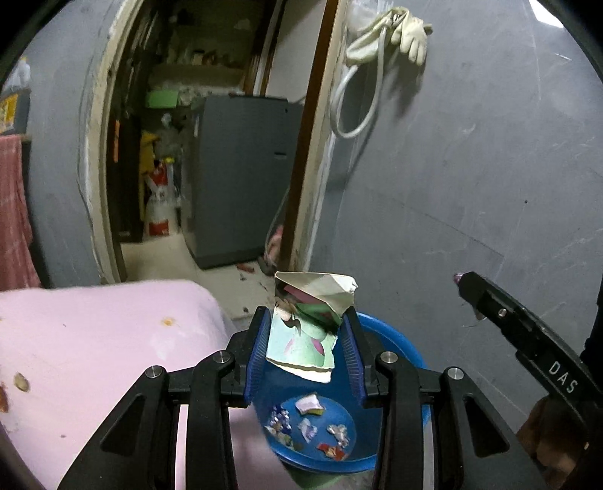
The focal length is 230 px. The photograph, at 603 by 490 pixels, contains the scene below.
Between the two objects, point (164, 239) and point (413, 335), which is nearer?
point (413, 335)

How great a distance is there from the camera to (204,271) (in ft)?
3.65

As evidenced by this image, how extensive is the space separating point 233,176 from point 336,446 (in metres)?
1.03

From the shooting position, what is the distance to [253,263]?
126.2cm

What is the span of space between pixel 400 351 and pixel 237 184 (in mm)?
932

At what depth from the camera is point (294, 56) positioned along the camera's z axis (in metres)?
1.02

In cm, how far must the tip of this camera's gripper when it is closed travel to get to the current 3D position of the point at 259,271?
109.5

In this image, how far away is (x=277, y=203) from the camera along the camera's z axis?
45.53 inches

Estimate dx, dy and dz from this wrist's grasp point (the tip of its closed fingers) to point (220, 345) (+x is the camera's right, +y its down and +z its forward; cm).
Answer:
(-7.7, 5.2, 6.5)

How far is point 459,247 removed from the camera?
1.606 feet

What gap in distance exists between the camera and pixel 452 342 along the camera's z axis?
51.1 cm

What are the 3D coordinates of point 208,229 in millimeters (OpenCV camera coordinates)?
(-441, -113, 1015)

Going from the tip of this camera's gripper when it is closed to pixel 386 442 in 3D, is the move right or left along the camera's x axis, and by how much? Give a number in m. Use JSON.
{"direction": "right", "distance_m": 0.022}

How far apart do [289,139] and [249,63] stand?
1.06 m

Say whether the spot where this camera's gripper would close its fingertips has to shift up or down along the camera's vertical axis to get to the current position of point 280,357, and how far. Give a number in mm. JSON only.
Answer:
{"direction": "down", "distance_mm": 18}

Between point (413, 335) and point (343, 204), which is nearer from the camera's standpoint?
point (413, 335)

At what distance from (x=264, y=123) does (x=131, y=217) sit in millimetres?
987

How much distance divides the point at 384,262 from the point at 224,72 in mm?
1802

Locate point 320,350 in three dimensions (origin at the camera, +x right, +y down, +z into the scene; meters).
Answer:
(0.010, 0.051, 0.114)

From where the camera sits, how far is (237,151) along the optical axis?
914mm

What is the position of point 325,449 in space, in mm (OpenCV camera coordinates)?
(48, 409, 352)

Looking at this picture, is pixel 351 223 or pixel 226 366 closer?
pixel 226 366

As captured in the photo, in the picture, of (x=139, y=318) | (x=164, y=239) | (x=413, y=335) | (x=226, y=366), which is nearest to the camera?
(x=226, y=366)

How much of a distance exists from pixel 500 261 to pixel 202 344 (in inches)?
23.47

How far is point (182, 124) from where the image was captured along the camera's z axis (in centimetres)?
114.0

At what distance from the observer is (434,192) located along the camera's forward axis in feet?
1.75

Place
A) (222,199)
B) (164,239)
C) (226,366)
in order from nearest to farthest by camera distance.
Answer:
(226,366) → (222,199) → (164,239)
